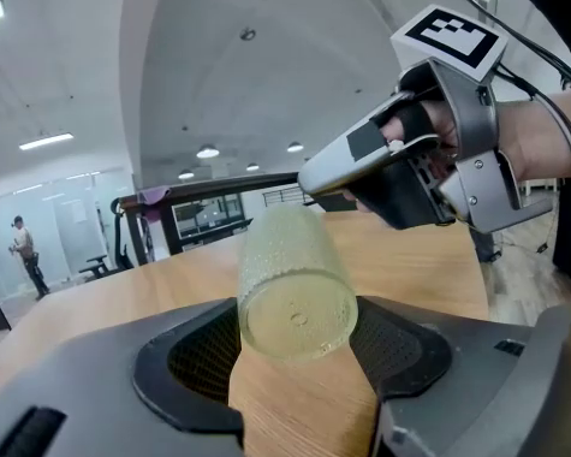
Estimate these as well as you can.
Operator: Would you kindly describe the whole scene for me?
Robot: A gripper with dark, textured fingers holds a pale, translucent cup over a wooden tabletop. Another handheld device with a black-and-white marker on it is held by a person's hand at the upper right. Behind them is a bright room with ceiling lights, glass panels and a person standing at the left.
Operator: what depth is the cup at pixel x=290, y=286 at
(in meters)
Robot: about 0.07 metres
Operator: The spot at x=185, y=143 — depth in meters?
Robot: about 4.39 metres
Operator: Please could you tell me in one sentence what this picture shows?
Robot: It shows a pale, see-through cup held between two gripper fingers above a wooden table, with a person's hand holding another device nearby.
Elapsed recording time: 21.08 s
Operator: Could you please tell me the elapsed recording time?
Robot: 21.08 s
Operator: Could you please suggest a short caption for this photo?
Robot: Gripper holding a translucent cup
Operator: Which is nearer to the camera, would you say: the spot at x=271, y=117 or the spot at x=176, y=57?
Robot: the spot at x=176, y=57
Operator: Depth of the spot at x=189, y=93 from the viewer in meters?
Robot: about 2.68 metres
